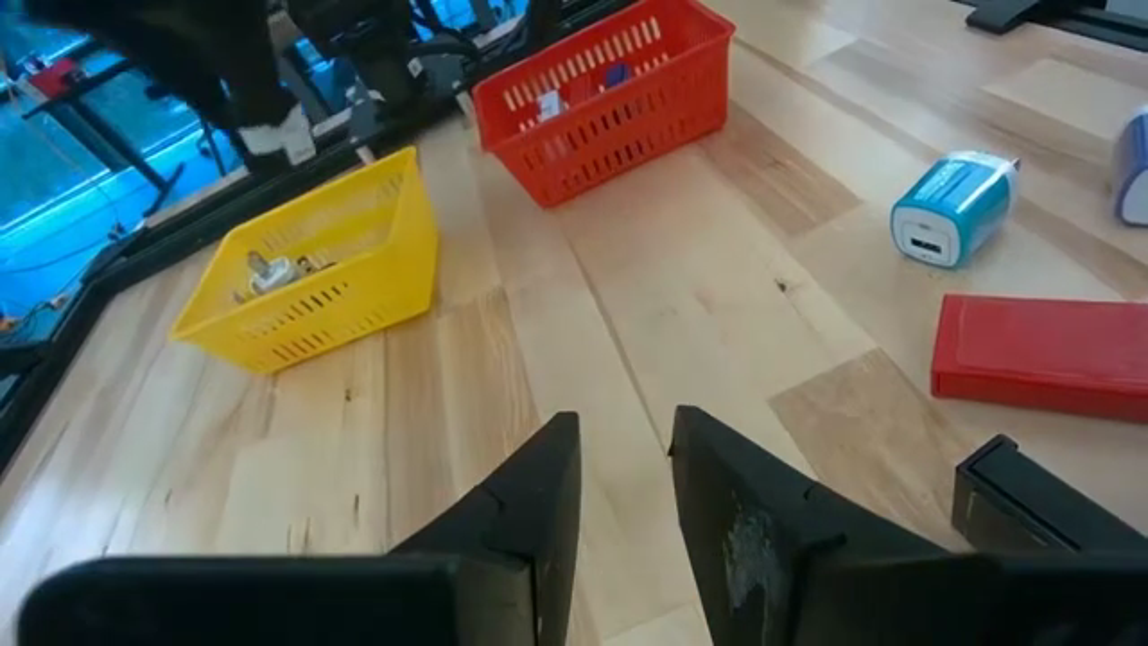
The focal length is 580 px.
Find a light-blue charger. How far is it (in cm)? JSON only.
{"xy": [955, 207], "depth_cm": 20.8}
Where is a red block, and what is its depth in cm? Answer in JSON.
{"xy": [1030, 352], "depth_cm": 17.6}
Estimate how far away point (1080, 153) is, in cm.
23.8
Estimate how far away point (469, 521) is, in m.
0.064
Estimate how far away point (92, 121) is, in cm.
358.3
